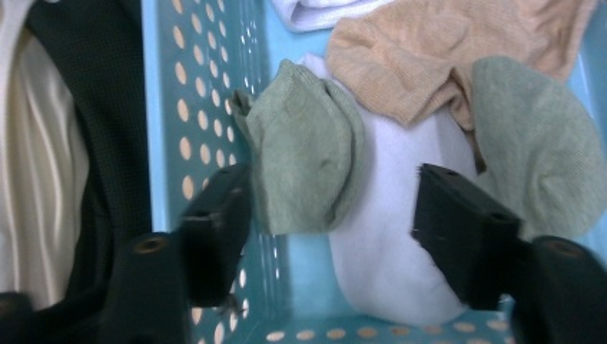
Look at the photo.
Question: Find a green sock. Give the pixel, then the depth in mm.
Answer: 308,144, 144 millimeters

